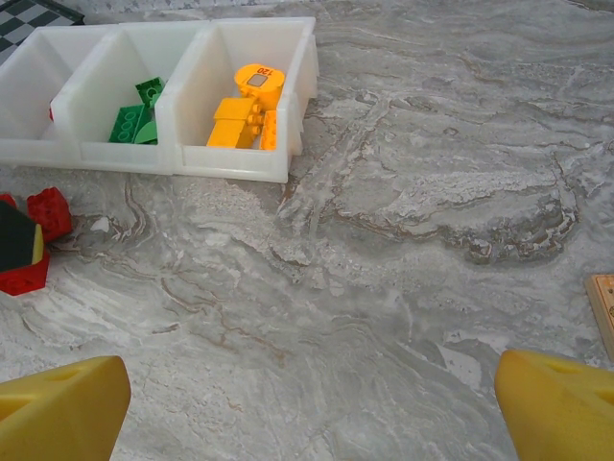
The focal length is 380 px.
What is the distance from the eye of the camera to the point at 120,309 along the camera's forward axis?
33.3 cm

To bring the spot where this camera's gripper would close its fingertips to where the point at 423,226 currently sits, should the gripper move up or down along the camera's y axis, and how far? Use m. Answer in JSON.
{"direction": "up", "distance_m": 0.040}

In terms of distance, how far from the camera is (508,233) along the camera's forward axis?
0.32 metres

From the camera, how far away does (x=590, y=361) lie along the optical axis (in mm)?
258

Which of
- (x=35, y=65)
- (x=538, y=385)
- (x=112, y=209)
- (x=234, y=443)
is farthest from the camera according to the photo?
(x=35, y=65)

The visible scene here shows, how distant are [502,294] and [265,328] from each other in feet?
0.62

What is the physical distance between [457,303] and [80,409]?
272mm

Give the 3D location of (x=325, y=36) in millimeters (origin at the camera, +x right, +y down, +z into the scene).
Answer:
(23, -262, 503)

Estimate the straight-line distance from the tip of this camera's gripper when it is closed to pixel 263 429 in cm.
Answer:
20.5

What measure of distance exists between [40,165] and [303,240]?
0.32 meters

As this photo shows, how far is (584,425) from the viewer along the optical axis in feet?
0.21

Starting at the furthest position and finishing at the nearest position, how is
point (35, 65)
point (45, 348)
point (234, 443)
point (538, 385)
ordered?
point (35, 65), point (45, 348), point (234, 443), point (538, 385)

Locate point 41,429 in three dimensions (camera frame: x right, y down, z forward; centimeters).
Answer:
(-4.7, 3.5, 6.5)

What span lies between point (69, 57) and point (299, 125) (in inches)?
12.91

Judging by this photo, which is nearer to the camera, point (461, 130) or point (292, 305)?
point (292, 305)

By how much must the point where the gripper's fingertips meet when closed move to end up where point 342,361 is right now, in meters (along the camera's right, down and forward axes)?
(0.025, 0.063, 0.189)

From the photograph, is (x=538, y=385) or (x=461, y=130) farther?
(x=461, y=130)

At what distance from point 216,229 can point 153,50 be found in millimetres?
247

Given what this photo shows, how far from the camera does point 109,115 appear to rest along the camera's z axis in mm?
423

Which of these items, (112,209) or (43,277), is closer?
(43,277)

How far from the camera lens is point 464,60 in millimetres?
440

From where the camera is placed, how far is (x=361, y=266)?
0.32 metres

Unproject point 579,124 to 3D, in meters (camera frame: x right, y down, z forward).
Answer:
(0.268, -0.105, 0.366)

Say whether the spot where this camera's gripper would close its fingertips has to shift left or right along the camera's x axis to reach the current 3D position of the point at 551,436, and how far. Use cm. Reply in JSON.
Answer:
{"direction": "right", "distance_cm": 4.8}

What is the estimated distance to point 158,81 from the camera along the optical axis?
45.3 centimetres

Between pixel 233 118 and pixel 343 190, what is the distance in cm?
13.8

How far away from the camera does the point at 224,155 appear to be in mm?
352
